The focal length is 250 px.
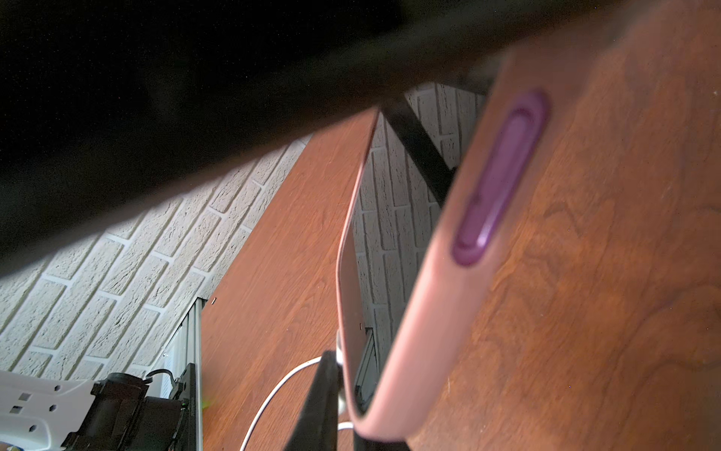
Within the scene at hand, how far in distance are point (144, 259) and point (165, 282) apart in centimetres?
7.1

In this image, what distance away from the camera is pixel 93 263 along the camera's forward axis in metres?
0.547

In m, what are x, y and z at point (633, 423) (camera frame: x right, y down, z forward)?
(0.134, 0.088, 0.118)

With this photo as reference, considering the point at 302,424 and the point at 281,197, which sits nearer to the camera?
the point at 302,424

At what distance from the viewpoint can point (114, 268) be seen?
1.864 feet

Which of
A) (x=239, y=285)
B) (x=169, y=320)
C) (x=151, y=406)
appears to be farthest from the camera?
(x=169, y=320)

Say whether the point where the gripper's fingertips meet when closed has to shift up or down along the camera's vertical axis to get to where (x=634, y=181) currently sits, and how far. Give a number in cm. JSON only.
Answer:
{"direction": "up", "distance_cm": 7.4}

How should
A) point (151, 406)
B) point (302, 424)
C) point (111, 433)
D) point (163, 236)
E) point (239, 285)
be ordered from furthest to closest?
point (163, 236) > point (239, 285) > point (151, 406) > point (111, 433) > point (302, 424)

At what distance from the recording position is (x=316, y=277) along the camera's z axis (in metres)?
0.350

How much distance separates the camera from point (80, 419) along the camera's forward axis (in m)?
0.313

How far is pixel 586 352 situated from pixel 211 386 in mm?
480

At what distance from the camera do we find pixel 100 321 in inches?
22.78

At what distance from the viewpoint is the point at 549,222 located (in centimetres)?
18.2

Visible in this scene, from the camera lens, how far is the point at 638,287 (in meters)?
0.137

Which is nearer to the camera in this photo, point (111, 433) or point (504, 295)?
point (504, 295)

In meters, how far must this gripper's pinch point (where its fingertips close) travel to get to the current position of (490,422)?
0.121

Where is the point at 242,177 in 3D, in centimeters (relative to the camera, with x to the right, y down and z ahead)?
(-27.2, -10.6, 65.4)

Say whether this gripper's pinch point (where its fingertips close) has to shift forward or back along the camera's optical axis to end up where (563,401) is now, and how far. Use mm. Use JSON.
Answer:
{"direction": "forward", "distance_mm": 41}

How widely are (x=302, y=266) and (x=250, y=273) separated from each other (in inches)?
7.16

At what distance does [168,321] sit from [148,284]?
10.9 centimetres

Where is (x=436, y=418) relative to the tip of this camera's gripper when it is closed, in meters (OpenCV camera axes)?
(0.060, 0.075, 0.078)

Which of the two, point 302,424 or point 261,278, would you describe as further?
point 261,278

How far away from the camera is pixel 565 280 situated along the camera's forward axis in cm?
16.0

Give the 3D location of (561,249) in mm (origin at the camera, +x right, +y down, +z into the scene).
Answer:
(143, 18, 169)

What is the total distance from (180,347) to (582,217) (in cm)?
74.0

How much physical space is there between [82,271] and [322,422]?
2.428 feet

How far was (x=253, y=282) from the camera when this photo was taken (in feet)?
1.582
